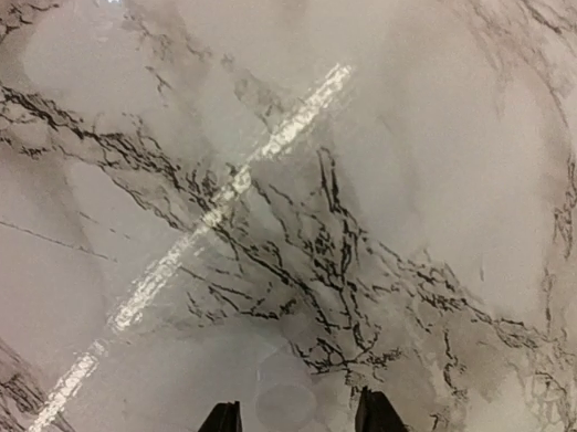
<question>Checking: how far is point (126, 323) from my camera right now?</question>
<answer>4.9in</answer>
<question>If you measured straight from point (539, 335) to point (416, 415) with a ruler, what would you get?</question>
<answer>2.5in</answer>
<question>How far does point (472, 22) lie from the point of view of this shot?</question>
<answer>4.7in</answer>
